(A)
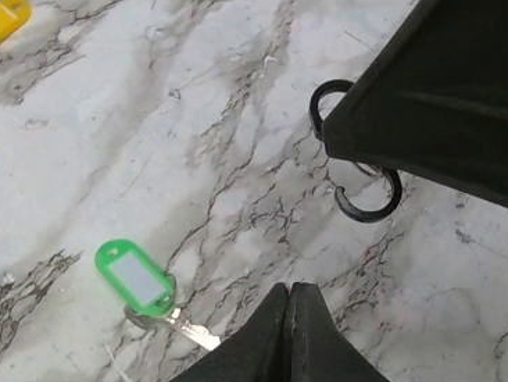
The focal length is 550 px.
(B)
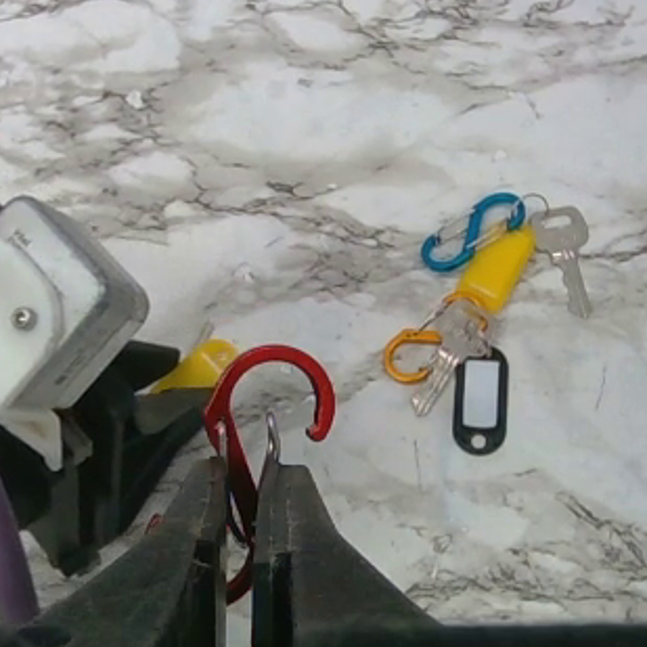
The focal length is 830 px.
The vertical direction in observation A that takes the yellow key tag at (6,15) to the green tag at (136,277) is down.
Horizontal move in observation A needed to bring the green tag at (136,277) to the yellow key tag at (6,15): left.
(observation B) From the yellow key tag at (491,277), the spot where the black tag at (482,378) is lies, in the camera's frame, 6mm left, 44mm down and 8mm back.
